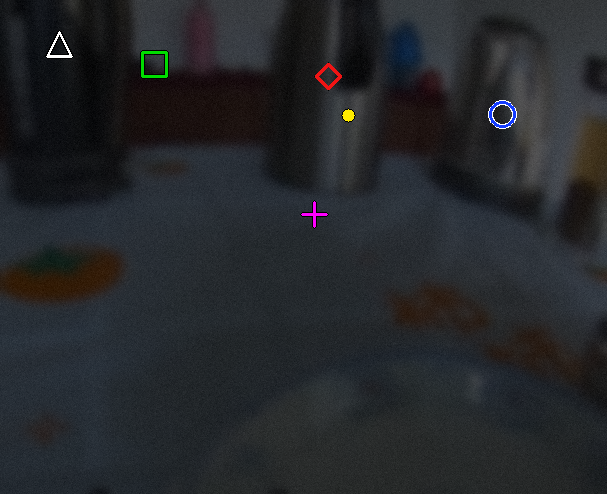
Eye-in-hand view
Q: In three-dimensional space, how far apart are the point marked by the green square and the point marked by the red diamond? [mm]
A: 2091
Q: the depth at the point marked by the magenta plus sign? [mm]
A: 481
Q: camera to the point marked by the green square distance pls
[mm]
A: 2326
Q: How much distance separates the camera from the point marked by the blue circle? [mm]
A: 593
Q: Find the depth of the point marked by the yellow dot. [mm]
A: 521
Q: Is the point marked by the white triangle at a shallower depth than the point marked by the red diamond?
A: Yes.
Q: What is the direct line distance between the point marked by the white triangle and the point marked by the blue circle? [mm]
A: 496
